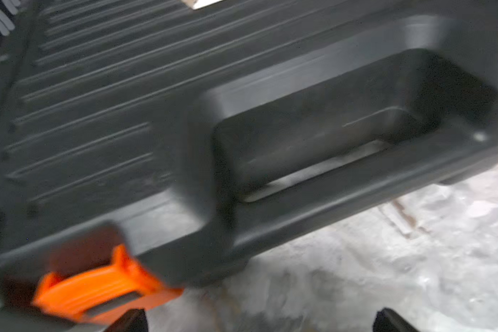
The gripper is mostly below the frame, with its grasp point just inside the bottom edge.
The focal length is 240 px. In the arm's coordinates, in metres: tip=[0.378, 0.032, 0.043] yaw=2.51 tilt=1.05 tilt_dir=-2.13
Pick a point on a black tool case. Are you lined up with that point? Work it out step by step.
Black tool case: pixel (257, 96)
Where the gripper would land, going straight down: (271, 331)
Error right in the picture ≈ 0.005 m, ignoring height (the point only appears left of the landing spot because of the viewpoint)
Error up in the picture ≈ 0.080 m
Picture right, in the arm's axes = (cos(yaw), sin(yaw)) = (cos(2.51), sin(2.51)) = (-0.807, 0.590)
Picture up, in the arm's axes = (-sin(yaw), cos(yaw)) = (-0.590, -0.807)
Move = error right * picture right + error up * picture up = 0.005 * (-0.807, 0.590) + 0.080 * (-0.590, -0.807) = (-0.051, -0.062) m
Target = tip + move = (0.378, 0.032) + (-0.051, -0.062) = (0.327, -0.030) m
Length of the move = sqrt((-0.051)^2 + (-0.062)^2) = 0.080 m
Lined up (within 0.02 m)? 0.080 >= 0.02, so no
